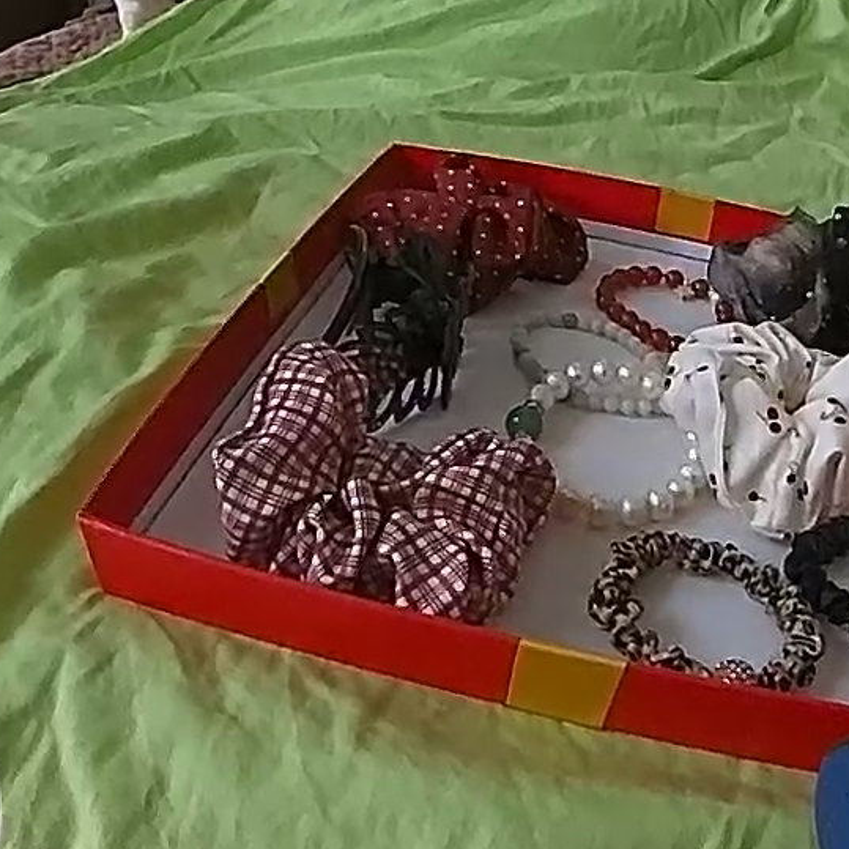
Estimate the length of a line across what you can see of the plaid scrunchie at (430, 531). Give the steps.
True span ≈ 8.0 cm
Opposite edges: (236, 432), (520, 558)
Apparent span = √((520 - 236)² + (558 - 432)²) = 311 px
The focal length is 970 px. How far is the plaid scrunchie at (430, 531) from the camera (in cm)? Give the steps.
Distance = focal length × true span / apparent span = 970 × 8.0 / 311 = 25.0 cm
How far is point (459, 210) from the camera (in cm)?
36.5
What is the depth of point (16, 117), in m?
0.523
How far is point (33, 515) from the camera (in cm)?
27.2
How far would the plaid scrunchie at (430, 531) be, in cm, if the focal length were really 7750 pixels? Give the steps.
Distance = focal length × true span / apparent span = 7750 × 8.0 / 311 = 199.4 cm
